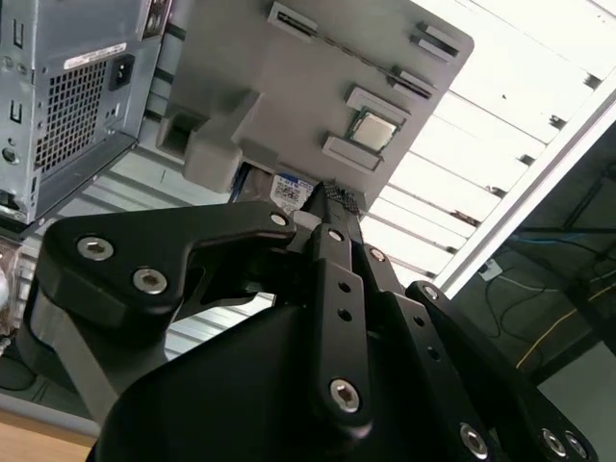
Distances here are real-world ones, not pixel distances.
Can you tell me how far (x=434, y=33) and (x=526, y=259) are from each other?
1.353 meters

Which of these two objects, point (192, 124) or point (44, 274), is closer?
point (44, 274)

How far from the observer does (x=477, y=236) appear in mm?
415

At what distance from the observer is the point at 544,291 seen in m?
1.486

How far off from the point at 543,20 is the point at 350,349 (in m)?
0.350

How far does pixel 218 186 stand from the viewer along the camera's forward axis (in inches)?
9.13

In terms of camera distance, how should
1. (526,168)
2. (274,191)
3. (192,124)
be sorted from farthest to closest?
(526,168)
(192,124)
(274,191)

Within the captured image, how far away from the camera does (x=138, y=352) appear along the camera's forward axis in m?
0.069

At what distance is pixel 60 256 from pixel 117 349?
0.020m

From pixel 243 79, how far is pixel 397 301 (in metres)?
0.287

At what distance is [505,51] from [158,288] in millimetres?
353

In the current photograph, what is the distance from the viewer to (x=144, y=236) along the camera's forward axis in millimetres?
81

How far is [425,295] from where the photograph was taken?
0.376 feet

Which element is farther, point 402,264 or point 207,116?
point 402,264

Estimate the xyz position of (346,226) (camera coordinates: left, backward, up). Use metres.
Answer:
(-0.015, -0.140, 0.001)

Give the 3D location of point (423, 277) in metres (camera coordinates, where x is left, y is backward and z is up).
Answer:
(-0.138, -0.448, -0.057)

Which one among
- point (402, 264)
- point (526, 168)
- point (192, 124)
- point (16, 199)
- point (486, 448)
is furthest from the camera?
point (402, 264)

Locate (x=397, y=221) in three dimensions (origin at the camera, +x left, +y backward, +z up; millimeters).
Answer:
(-98, -410, 8)

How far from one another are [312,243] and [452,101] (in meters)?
0.287

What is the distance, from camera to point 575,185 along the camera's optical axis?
1.244 m

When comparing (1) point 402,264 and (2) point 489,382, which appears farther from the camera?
(1) point 402,264

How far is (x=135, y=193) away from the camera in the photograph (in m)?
0.405

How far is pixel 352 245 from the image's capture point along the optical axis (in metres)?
0.132
